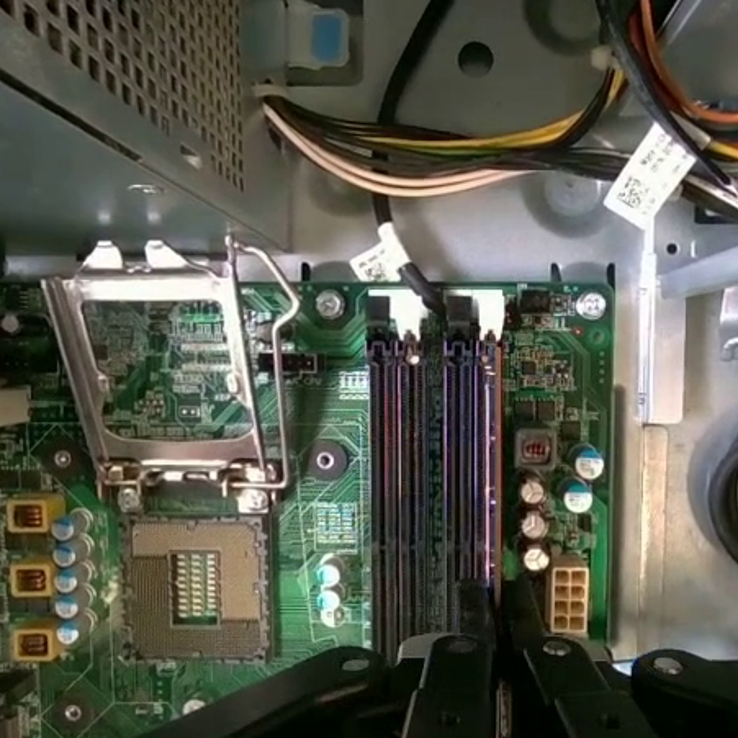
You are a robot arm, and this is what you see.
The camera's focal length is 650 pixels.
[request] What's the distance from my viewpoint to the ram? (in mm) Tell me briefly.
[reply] The range from the camera to the ram is 170mm.
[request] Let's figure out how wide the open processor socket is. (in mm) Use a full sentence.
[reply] The real-world width of the open processor socket is close to 40mm.
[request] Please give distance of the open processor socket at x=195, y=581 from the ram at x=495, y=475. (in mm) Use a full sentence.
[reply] The open processor socket and the ram sit about 92mm from each other.
